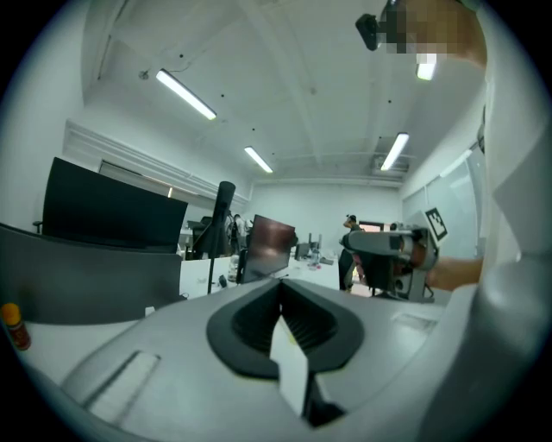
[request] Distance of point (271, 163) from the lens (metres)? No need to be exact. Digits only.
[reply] 4.4
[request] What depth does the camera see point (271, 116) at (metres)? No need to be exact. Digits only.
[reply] 2.5
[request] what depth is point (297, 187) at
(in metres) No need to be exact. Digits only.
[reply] 4.5
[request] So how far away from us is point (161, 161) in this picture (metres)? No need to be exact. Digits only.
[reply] 2.1
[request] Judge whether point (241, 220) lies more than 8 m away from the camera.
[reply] nope
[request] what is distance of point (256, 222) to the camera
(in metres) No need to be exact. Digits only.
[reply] 0.6
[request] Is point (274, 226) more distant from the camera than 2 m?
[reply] nope
